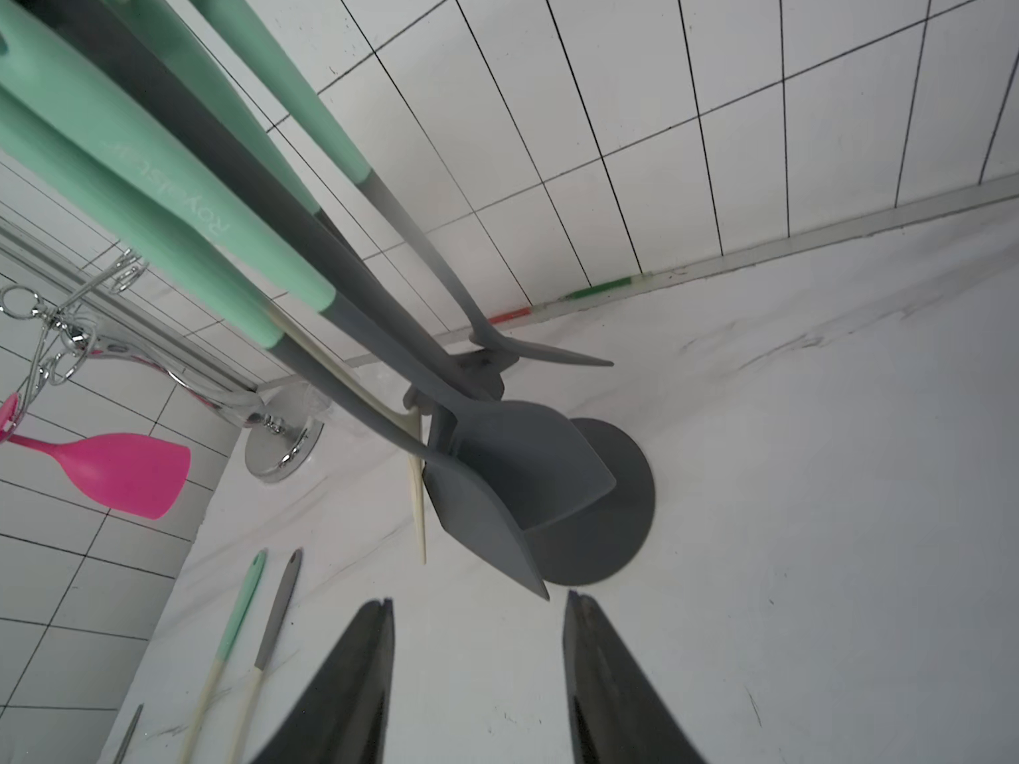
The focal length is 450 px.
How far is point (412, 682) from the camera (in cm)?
38.7
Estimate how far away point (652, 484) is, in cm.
36.2
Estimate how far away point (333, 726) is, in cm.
6.3
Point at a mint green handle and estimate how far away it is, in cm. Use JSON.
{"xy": [34, 62], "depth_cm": 10.8}
